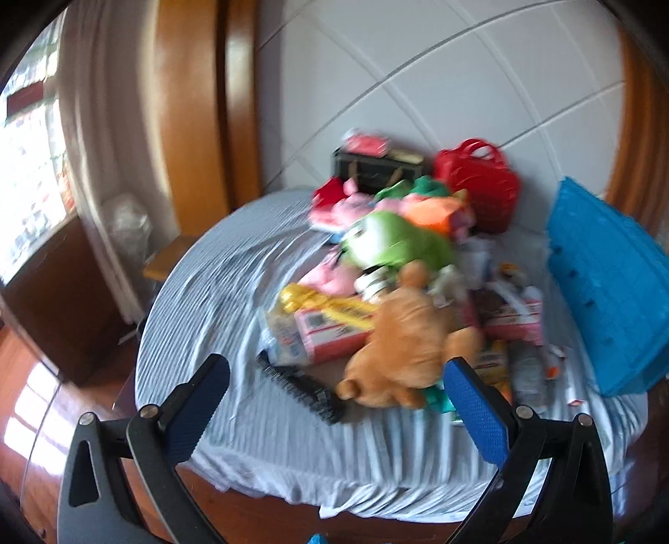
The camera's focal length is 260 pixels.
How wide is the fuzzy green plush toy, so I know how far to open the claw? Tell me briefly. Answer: Probably around 8.3 centimetres.
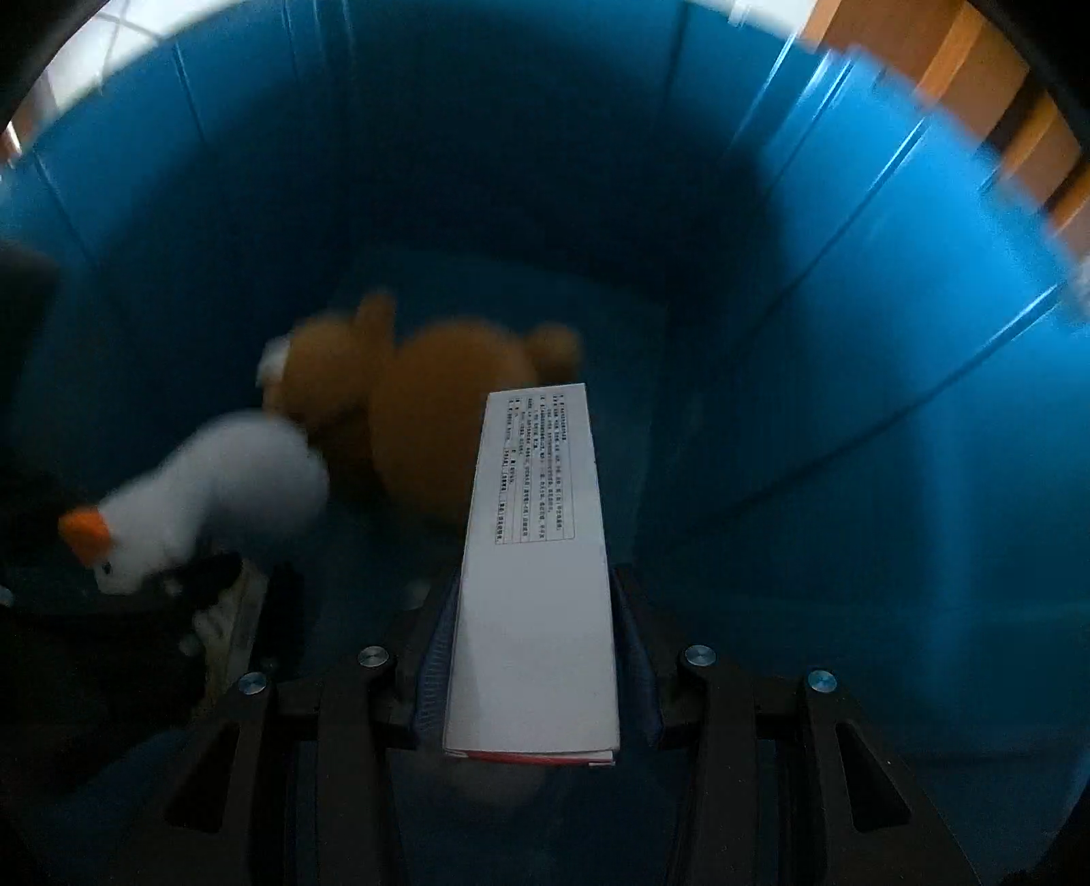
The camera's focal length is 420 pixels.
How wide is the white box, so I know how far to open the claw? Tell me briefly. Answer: Probably around 4.0 centimetres.
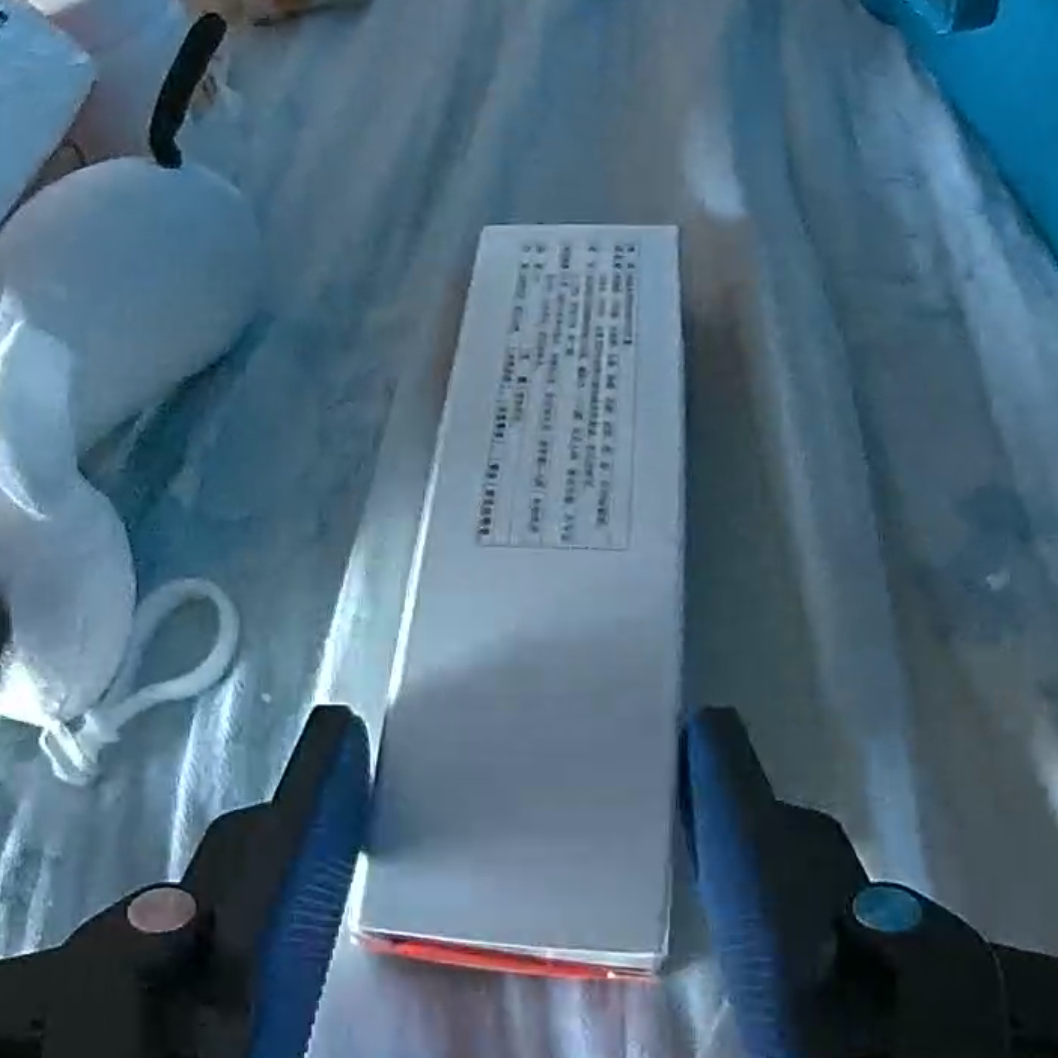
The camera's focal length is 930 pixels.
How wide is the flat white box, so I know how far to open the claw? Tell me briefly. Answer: Probably around 3.8 centimetres.
